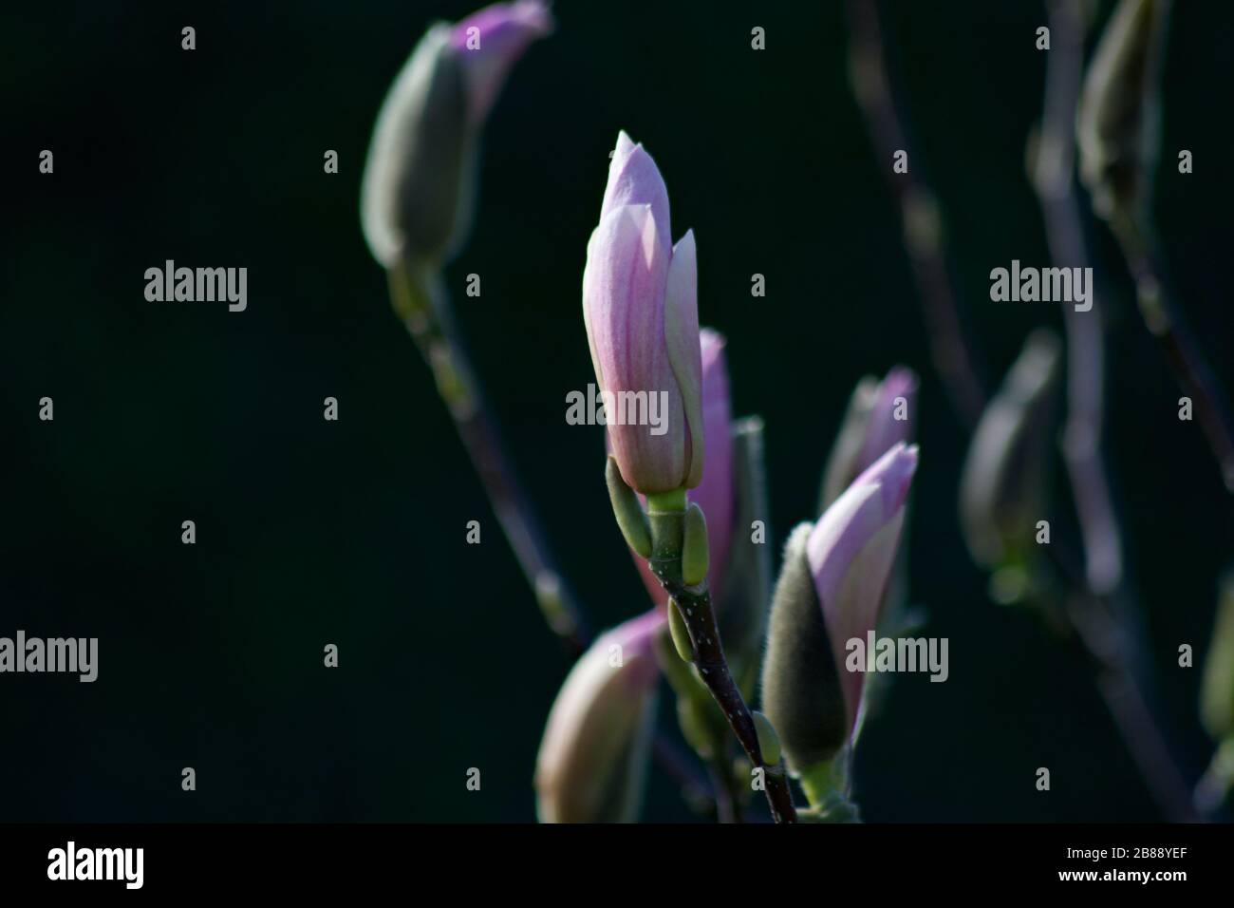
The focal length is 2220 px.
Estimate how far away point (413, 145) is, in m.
0.482
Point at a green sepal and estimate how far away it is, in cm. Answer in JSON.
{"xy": [628, 510], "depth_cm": 33.5}
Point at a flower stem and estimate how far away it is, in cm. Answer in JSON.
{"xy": [710, 644], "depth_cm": 32.6}
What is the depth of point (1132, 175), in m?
0.438
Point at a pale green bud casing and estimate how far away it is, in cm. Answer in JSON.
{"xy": [802, 665], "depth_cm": 34.6}
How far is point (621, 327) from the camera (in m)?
0.324
